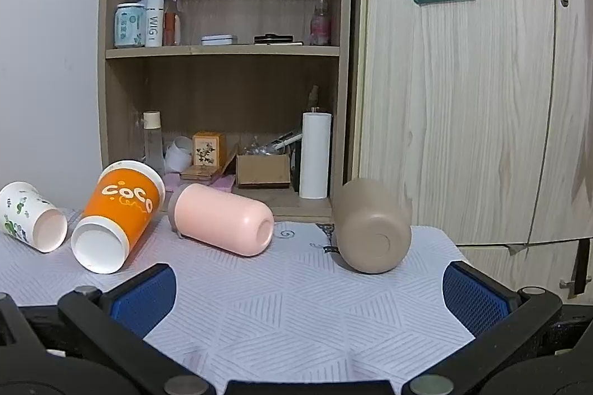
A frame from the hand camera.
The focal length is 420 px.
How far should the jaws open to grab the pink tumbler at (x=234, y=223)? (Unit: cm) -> 6.1
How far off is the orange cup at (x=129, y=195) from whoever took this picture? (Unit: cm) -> 43.0
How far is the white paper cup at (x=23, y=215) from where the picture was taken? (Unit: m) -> 0.391
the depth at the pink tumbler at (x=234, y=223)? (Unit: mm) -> 438
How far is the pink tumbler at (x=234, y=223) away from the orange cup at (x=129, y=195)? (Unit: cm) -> 12.4
